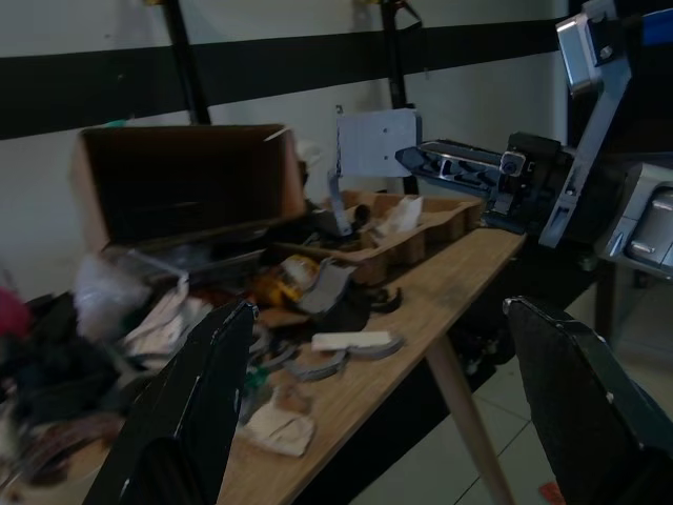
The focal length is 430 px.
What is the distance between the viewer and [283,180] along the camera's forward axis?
561 mm

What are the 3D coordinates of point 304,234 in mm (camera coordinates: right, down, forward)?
(-65, -23, 704)

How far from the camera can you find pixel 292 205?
1.825 feet

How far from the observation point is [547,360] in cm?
8.9

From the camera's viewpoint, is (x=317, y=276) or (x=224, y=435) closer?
(x=224, y=435)

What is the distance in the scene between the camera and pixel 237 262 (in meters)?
0.53

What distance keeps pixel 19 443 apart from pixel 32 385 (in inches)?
1.78

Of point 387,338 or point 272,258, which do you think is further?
point 272,258

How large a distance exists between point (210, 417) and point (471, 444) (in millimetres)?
790

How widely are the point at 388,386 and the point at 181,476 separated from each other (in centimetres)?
34.8

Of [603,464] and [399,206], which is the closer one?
[603,464]

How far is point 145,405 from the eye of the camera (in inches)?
2.77

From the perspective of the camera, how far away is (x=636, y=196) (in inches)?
8.80

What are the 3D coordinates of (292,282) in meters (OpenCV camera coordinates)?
(-0.066, 0.045, 0.555)

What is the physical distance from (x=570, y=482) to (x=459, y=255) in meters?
0.58

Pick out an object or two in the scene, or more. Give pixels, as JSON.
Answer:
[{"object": "cardboard box", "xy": [184, 178]}]

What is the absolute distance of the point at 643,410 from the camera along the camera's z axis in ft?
0.22

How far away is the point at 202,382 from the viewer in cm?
7.4
